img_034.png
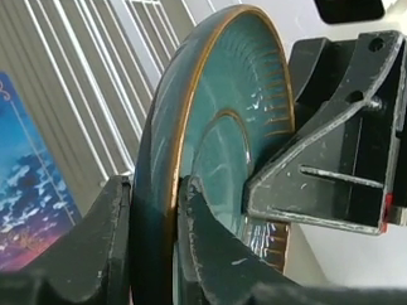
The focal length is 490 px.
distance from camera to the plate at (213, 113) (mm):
180
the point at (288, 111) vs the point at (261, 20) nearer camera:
point at (261, 20)
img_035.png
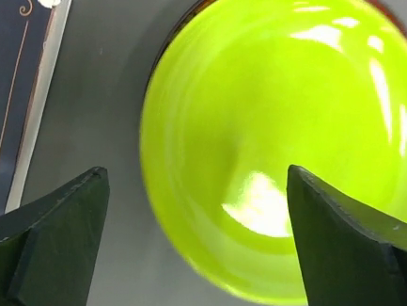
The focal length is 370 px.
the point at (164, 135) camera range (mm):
168
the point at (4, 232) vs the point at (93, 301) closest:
point at (4, 232)
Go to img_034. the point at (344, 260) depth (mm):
859
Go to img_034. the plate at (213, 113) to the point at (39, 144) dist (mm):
205
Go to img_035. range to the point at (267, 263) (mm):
187
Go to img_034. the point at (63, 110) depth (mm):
430
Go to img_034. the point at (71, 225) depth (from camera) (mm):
340
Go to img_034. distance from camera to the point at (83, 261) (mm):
84
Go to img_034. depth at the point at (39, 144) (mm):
345
